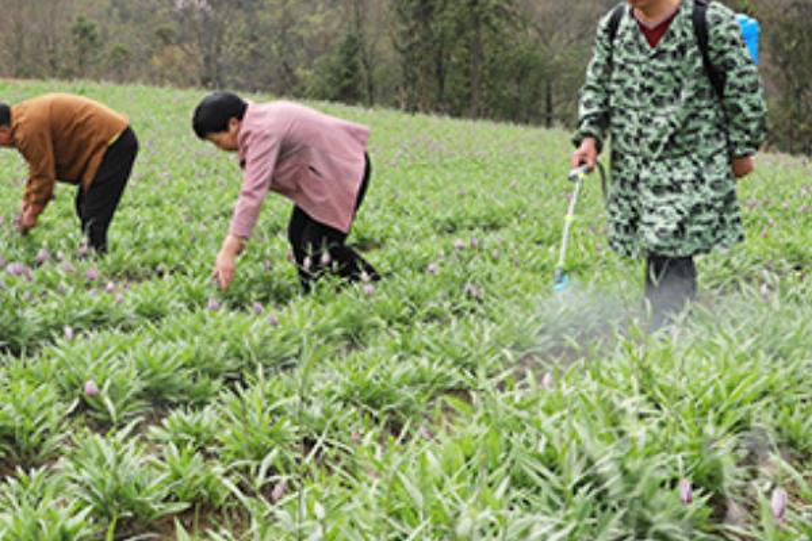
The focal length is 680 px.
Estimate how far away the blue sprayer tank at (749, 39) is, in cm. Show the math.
Edge pixels: (739, 13), (757, 64)
Actual span ≈ 28.0 cm
Span in pixels = √((757 − 739)² + (64 − 13)²) = 54 px
Depth = focal length × actual span / span in pixels = 680 × 28.0 / 54 = 352.6 cm
